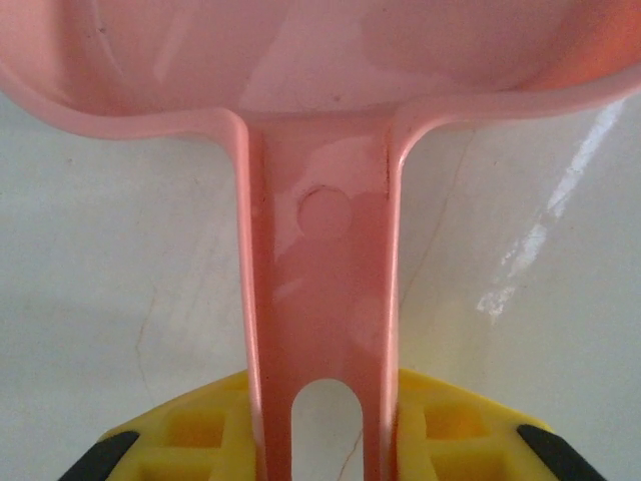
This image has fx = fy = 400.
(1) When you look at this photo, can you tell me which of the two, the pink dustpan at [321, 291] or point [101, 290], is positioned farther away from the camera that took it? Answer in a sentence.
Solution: That would be point [101, 290].
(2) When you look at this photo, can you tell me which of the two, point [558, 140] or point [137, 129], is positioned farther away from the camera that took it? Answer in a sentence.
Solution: That would be point [558, 140].
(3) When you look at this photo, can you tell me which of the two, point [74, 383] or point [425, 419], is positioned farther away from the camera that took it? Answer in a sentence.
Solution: That would be point [74, 383].
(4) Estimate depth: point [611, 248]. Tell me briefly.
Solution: About 0.090 m from the camera.
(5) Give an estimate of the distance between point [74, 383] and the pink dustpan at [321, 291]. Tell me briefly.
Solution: Around 0.093 m, point to point.
